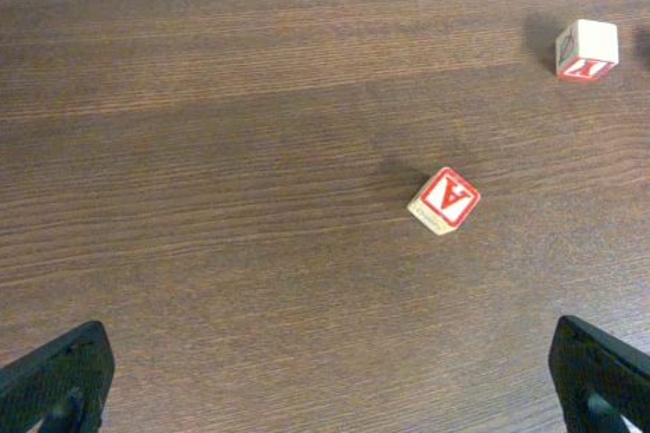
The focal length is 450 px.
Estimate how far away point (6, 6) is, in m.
0.317
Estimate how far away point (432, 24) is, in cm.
34.6
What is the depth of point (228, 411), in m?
0.269
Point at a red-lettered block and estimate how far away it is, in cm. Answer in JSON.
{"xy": [446, 199], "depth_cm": 28.0}
